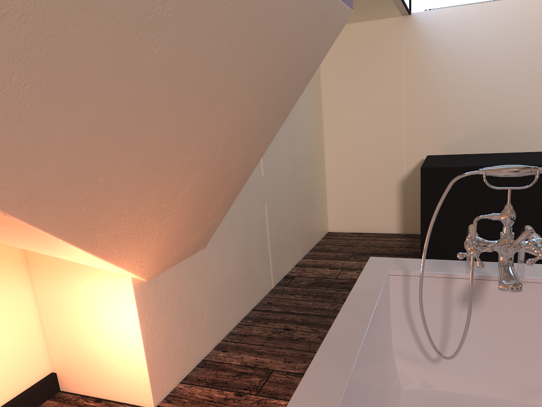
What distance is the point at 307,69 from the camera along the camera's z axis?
1838mm

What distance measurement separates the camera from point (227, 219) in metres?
2.61

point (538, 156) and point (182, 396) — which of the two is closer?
point (182, 396)

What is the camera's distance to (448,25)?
12.7 feet

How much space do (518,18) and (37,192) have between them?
399 centimetres

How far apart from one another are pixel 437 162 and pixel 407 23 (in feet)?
4.61

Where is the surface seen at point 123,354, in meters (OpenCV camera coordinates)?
(-0.63, 0.56, 1.99)

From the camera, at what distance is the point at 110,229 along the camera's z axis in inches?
51.7

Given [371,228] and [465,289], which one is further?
[371,228]

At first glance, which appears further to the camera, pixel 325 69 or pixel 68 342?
pixel 325 69

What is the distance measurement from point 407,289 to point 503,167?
52 centimetres

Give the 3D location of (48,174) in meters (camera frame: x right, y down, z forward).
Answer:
(-0.43, -0.09, 0.91)

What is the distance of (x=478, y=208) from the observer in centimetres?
309

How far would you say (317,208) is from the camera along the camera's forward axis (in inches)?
170

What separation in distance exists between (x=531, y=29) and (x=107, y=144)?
151 inches

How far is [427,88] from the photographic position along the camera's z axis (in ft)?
13.3

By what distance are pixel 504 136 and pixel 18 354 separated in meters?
3.81

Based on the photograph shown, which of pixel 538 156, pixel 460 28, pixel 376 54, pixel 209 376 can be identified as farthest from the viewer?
pixel 376 54

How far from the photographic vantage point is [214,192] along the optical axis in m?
1.88

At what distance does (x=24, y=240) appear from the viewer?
1.19m

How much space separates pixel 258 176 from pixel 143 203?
167cm

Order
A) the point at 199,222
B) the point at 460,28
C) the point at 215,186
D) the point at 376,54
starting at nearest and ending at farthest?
the point at 215,186 < the point at 199,222 < the point at 460,28 < the point at 376,54

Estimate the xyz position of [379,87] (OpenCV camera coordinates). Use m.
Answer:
(0.97, -1.20, 4.18)
